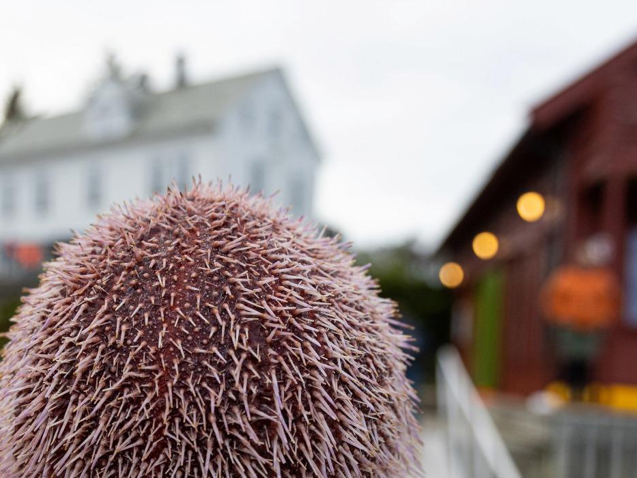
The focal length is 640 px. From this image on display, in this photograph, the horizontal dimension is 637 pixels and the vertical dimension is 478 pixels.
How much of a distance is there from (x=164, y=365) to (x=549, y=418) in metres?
4.03

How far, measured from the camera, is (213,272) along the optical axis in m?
0.65

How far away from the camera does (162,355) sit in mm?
605

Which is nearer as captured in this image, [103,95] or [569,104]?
[103,95]

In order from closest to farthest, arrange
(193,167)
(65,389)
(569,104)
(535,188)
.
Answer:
(65,389), (193,167), (569,104), (535,188)

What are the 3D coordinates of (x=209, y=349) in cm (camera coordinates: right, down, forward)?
(-11, 11, 61)

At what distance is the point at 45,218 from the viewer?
3606 mm

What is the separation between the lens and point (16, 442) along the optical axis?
65 centimetres

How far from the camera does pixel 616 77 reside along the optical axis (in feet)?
18.3

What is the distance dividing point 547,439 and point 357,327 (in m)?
4.12

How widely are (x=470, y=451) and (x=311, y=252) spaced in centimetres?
348

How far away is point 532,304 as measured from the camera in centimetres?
791

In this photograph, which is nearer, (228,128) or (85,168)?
(228,128)

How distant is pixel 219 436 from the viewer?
1.99ft

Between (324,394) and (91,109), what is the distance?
3.25 meters

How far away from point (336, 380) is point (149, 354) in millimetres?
195

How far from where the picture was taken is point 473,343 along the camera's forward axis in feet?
39.4

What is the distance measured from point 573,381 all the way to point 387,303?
17.3 ft

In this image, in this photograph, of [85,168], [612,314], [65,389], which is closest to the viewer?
[65,389]

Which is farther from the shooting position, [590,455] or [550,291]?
[550,291]

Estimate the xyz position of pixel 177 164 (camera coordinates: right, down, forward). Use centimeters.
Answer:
(-58, -31, 258)

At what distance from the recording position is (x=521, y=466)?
4534 mm

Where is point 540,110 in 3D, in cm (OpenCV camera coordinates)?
(190, -113, 610)
